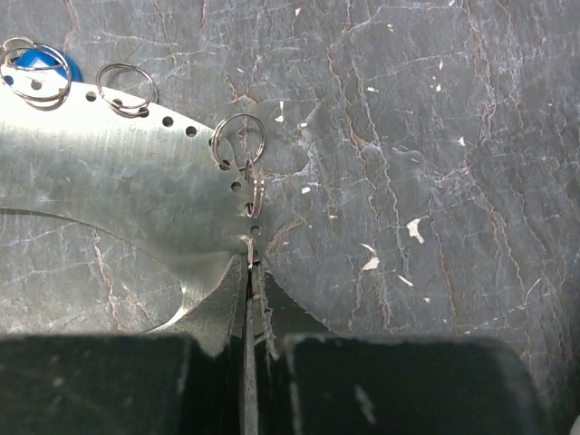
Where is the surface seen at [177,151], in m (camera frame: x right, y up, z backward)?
(-0.044, 0.025, -0.148)

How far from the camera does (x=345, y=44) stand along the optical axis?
171 millimetres

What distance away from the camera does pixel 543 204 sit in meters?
0.19

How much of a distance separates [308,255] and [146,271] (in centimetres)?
6.5

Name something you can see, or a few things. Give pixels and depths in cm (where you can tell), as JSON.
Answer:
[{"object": "keyring", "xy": [64, 91]}, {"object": "blue key", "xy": [44, 61], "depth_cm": 13.8}]

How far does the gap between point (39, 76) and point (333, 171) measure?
11.9 centimetres

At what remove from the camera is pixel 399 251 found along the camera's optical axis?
174mm

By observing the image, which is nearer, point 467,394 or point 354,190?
point 467,394

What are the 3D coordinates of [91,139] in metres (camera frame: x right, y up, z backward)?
(-0.074, 0.029, -0.139)

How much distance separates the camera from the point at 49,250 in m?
0.14

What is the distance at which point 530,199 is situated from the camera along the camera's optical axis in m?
0.19

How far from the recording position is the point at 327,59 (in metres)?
0.17

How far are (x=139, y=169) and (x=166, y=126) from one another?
2.0 centimetres

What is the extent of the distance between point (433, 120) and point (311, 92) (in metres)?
0.06

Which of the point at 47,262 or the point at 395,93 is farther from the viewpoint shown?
the point at 395,93

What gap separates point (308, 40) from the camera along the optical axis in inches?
6.57

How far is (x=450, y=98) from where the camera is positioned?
183mm

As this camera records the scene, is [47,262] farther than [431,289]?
No
